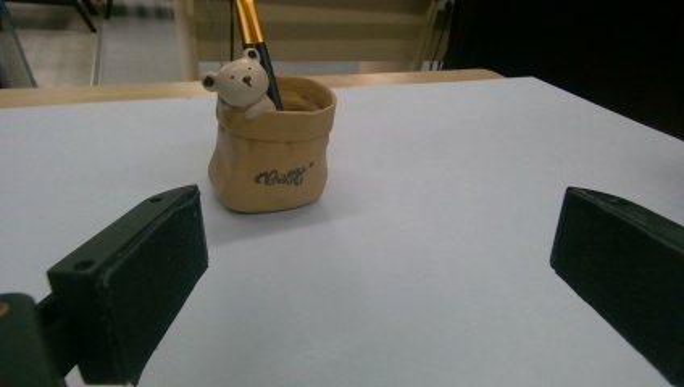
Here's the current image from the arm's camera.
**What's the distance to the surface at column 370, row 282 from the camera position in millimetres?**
213 mm

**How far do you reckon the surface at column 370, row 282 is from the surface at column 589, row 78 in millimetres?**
1214 mm

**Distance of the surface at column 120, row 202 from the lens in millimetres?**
237 mm

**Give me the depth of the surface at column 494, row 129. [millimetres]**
427 mm

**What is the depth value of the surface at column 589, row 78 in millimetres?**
1074 mm

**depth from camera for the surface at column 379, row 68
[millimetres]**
1994 mm

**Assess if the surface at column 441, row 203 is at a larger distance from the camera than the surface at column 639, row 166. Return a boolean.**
false

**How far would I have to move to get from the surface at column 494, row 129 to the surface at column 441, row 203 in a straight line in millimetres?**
194 mm

